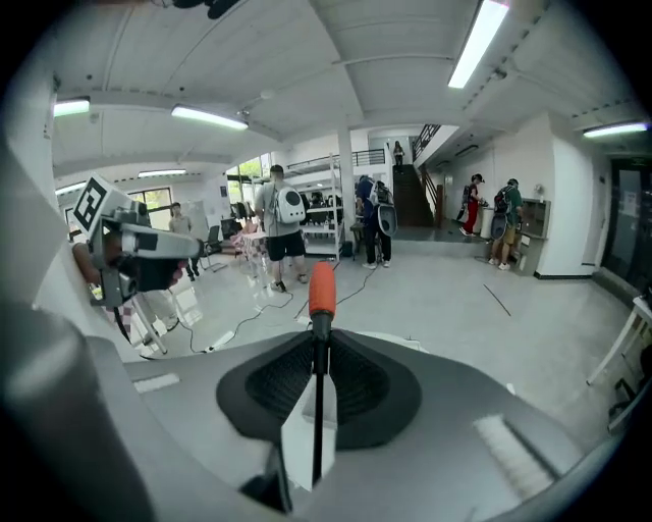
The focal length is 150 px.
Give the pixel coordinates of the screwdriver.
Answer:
(321, 289)

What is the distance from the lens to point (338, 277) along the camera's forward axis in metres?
2.378

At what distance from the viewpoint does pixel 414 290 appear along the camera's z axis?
1.859 metres

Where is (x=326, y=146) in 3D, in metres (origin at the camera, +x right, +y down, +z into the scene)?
(0.099, -5.311, 6.439)

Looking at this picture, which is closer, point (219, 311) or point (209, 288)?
point (219, 311)

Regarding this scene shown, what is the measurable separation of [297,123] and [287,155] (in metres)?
5.590

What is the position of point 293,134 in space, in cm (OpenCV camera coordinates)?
(-69.7, -282.4, 294.4)

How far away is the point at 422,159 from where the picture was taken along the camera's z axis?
4577 millimetres

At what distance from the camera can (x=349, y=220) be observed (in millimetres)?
3164

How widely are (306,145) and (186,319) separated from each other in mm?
8348

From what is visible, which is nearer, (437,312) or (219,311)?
(437,312)

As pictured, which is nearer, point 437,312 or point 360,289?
point 437,312

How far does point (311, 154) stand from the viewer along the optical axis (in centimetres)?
684.7

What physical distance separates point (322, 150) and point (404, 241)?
626.9 centimetres

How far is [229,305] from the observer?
1.841 m

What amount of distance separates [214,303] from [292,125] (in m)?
3.607

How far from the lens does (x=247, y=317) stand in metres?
1.612

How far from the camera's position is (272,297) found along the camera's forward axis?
6.549 feet
